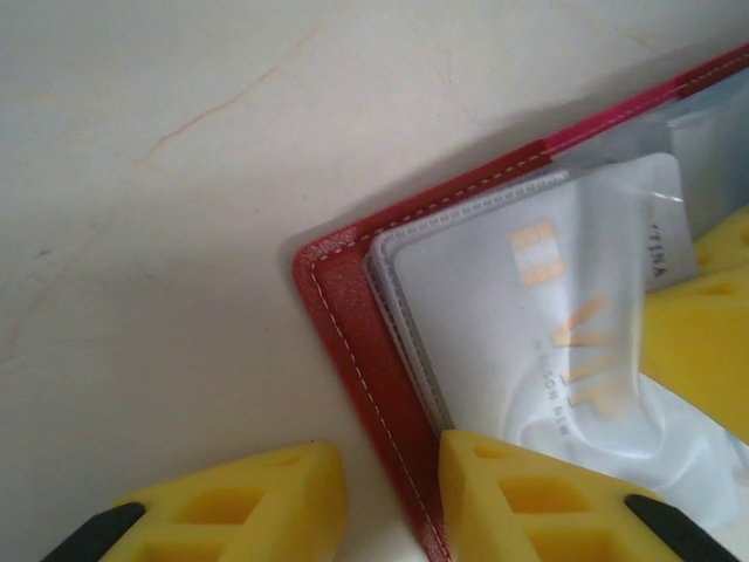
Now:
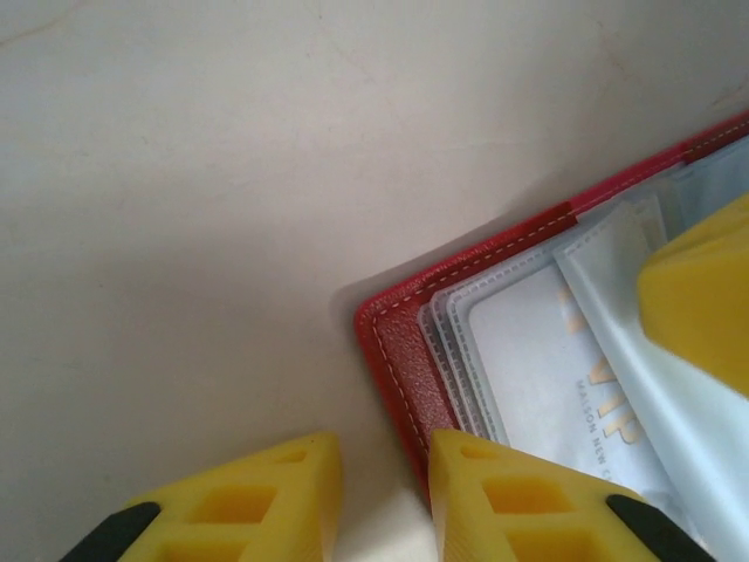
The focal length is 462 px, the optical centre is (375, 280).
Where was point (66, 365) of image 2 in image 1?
[239, 402]
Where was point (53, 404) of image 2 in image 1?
[228, 437]
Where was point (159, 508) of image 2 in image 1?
on the gripper
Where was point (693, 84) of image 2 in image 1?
out of view
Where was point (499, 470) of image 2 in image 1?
on the gripper
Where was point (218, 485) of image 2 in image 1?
on the gripper
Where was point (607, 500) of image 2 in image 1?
on the gripper
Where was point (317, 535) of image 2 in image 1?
on the gripper
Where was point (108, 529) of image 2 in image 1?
on the gripper
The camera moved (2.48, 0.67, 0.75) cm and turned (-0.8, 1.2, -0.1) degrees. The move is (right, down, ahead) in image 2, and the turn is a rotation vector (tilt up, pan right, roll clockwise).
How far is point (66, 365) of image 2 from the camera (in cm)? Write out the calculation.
Match in image 1: (239, 402)
Lens distortion: small
Without the rotation = (239, 402) rotated by (0.8, -1.2, 0.1) degrees = (229, 396)
Parallax in x = 229 - 66 = 163 px
Pixels from centre = 229 - 375 = -146 px
Depth = (focal length · move right - pixels from centre · move ahead) / parallax = (462 · 2.48 - (-146) · 0.75) / 163 = (1145.76 - (-109.5)) / 163 = 1255.26 / 163 = 7.7 cm
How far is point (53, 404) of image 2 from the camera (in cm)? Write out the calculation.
Match in image 1: (228, 437)
Lens distortion: small
Without the rotation = (228, 437) rotated by (0.8, -1.2, 0.1) degrees = (218, 431)
Parallax in x = 218 - 53 = 165 px
Pixels from centre = 218 - 375 = -157 px
Depth = (focal length · move right - pixels from centre · move ahead) / parallax = (462 · 2.48 - (-157) · 0.75) / 165 = (1145.76 - (-117.75)) / 165 = 1263.51 / 165 = 7.7 cm
